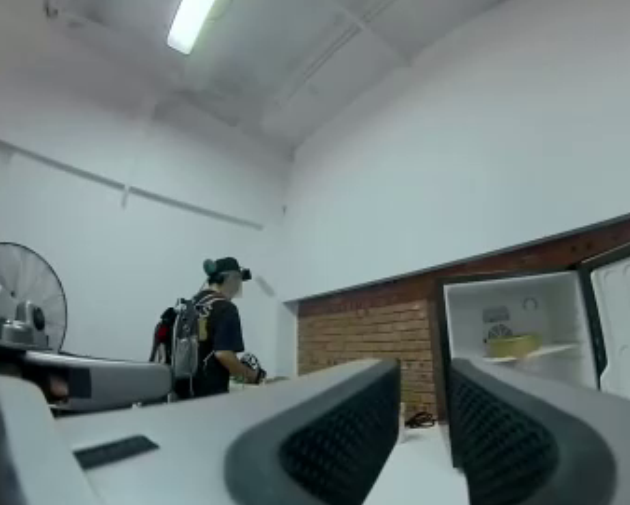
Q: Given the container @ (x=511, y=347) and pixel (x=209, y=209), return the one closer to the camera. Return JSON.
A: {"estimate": "container @ (x=511, y=347)"}
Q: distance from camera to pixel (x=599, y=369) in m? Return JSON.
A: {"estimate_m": 0.41}
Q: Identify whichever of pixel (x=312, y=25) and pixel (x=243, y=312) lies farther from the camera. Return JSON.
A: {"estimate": "pixel (x=243, y=312)"}
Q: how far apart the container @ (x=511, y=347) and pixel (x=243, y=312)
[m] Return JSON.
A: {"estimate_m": 2.29}
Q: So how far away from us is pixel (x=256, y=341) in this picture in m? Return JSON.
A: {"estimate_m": 2.53}
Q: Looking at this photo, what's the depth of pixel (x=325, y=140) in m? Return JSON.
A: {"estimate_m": 2.63}
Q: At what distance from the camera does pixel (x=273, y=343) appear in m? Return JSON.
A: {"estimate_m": 2.59}
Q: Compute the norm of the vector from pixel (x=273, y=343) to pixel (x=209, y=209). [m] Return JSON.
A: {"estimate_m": 1.30}
